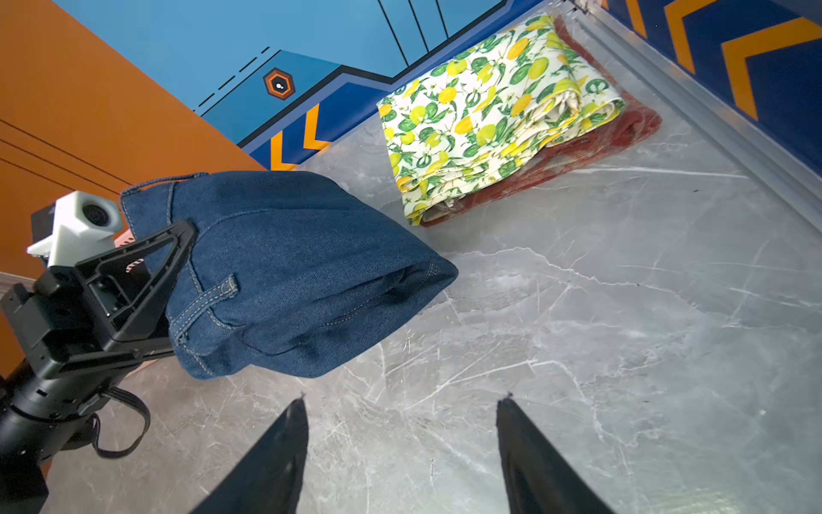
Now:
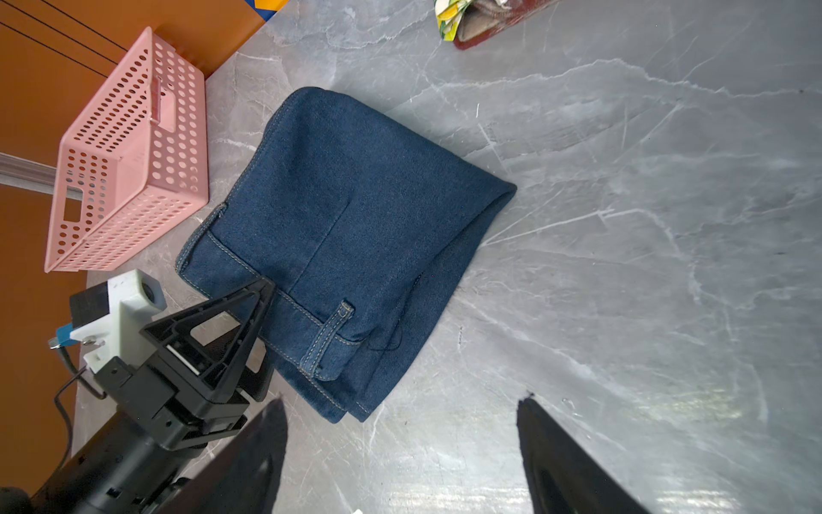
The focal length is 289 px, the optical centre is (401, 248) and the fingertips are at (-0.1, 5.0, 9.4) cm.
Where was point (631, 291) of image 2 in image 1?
[556, 429]
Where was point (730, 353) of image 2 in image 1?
[629, 484]
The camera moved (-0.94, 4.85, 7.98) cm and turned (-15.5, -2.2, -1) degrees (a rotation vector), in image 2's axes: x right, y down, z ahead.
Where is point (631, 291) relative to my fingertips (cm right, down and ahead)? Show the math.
Match in image 1: (556, 429)
Lens distortion: small
Corrected for the turn = (556, 429) rotated by (15.5, 2.2, 1) degrees = (549, 339)
Disparity in x = 549 - 631 = -82 px
Pixels from centre = 549 - 401 = 148 px
Depth = (focal length · move right - pixels from centre · move ahead) / disparity = (289 · (-0.94) - 148 · 7.98) / (-82) = (-271.66 - 1181.04) / (-82) = -1452.7 / (-82) = 17.7 cm
Right of the camera = (x - centre x) · depth / focal length = (631 - 401) · 17.7 / 289 = 14.1 cm
Down from the camera = (y - centre y) · depth / focal length = (291 - 248) · 17.7 / 289 = 2.6 cm
Offset = (right, down, depth) - fingertips = (14.1, 2.6, 17.7) - (-0.1, 5.0, 9.4) = (14.2, -2.4, 8.3) cm
If I closed now, would that point be between the fingertips? no
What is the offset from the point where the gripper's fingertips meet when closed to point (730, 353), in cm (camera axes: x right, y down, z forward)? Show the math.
Match in image 1: (629, 484)
Lens distortion: small
Corrected for the turn = (629, 484) rotated by (15.5, 2.2, 1) degrees = (606, 383)
Disparity in x = 606 - 730 = -124 px
Pixels from centre = 606 - 401 = 205 px
Depth = (focal length · move right - pixels from centre · move ahead) / disparity = (289 · (-0.94) - 205 · 7.98) / (-124) = (-271.66 - 1635.9) / (-124) = -1907.56 / (-124) = 15.4 cm
Right of the camera ≈ 17.6 cm
Down from the camera ≈ 5.2 cm
Offset = (right, down, depth) - fingertips = (17.6, 5.2, 15.4) - (-0.1, 5.0, 9.4) = (17.7, 0.2, 6.0) cm
If I closed now, would that point be between the fingertips? no
